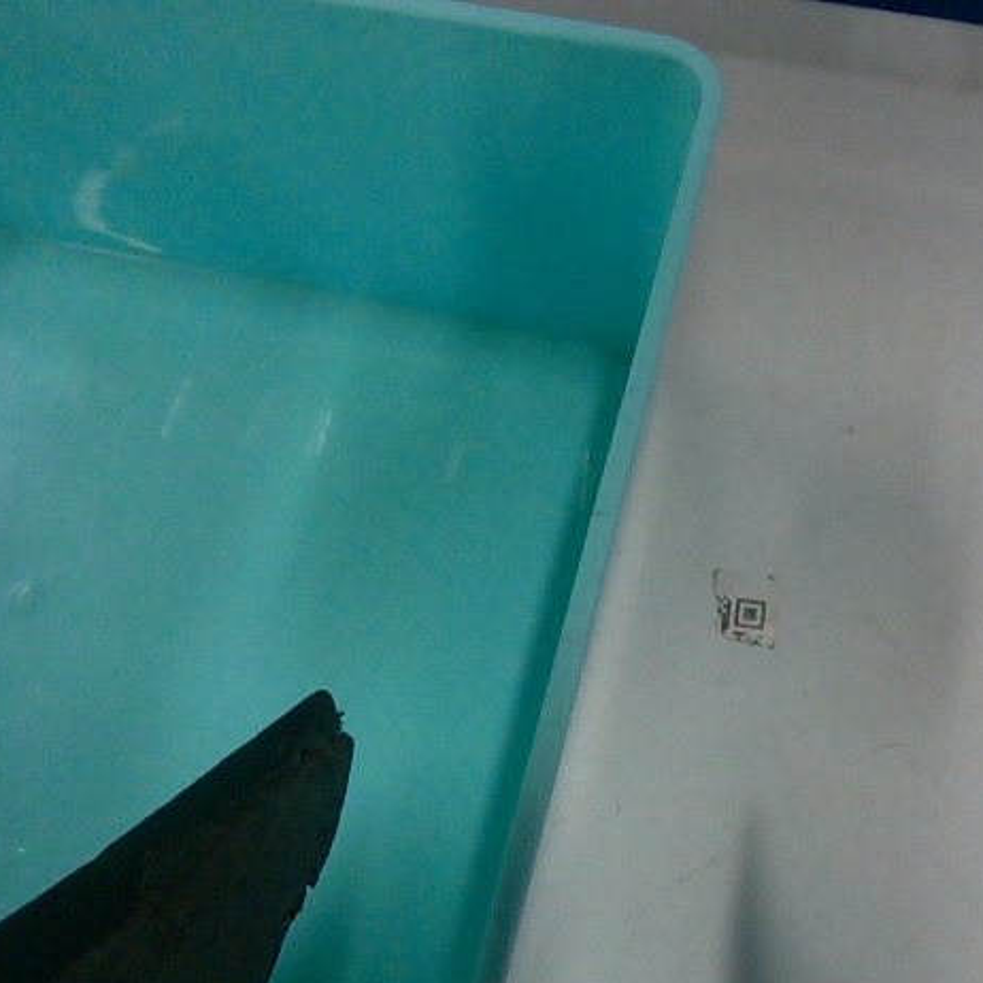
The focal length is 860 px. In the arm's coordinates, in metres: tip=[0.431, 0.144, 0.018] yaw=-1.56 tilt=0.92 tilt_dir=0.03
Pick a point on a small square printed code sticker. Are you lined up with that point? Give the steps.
Small square printed code sticker: pixel (745, 613)
Where the gripper would land if it went straight down: (670, 802)
Error right in the image ≈ 0.020 m
Error up in the image ≈ 0.047 m
Image right, in the arm's axes = (cos(yaw), sin(yaw)) = (cos(-1.56), sin(-1.56)) = (0.011, -1.000)
Image up, in the arm's axes = (-sin(yaw), cos(yaw)) = (1.000, 0.011)
Move = error right * image right + error up * image up = 0.020 * (0.011, -1.000) + 0.047 * (1.000, 0.011) = (0.047, -0.019) m
Goal = tip + move = (0.431, 0.144) + (0.047, -0.019) = (0.478, 0.125) m
Distance to move = sqrt(0.047^2 + (-0.019)^2) = 0.051 m
Lined up (within 0.02 m)? 0.051 >= 0.02, so no
